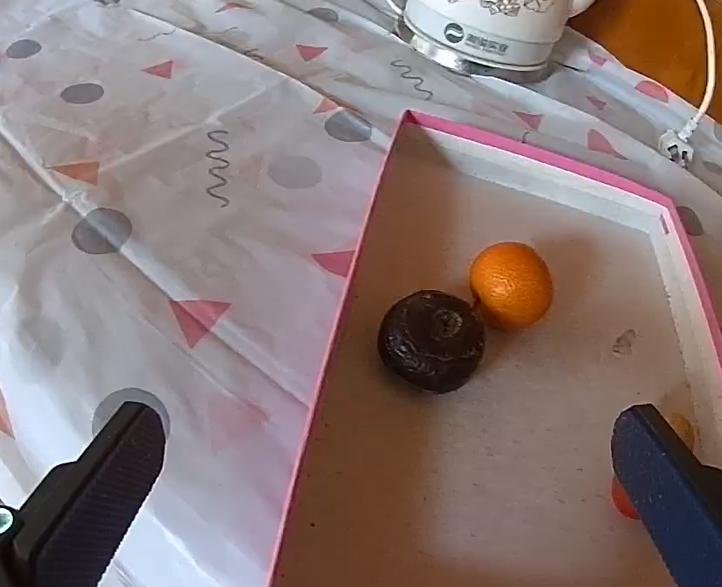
### Can you tell how far the spot at pixel <311, 132> is from the camera? A rough figure will do.
32 centimetres

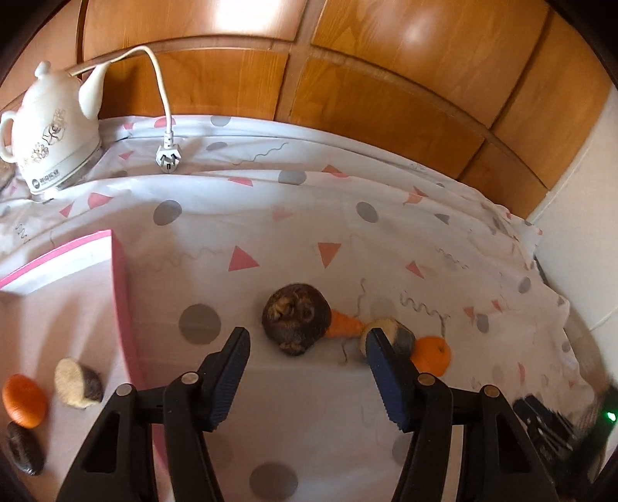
### Can you tell how far the dark brown knobbly round fruit seen at <296, 319> is from the camera? A rough figure will do.
14 centimetres

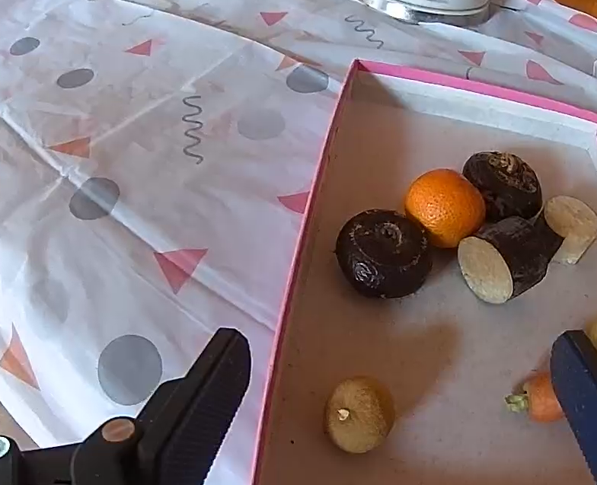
### Can you tell how far the white tablecloth seen at <99, 103> is from the camera? A rough figure will do.
30 centimetres

